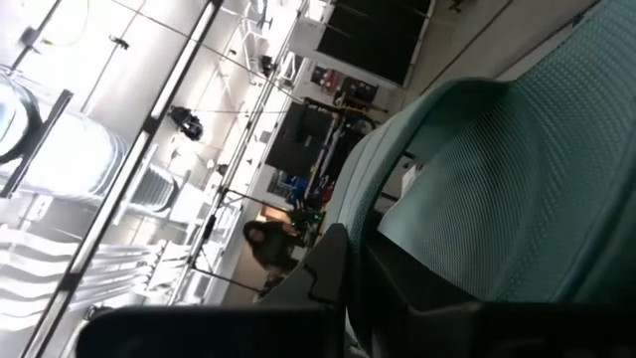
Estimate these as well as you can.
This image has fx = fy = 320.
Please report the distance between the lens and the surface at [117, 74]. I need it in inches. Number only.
117.9
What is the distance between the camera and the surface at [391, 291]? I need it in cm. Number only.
6.5
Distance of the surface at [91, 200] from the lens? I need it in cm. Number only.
256.8
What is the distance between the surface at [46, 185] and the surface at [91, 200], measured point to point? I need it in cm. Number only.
53.0
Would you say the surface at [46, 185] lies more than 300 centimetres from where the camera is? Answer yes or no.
no
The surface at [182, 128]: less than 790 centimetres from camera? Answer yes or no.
yes
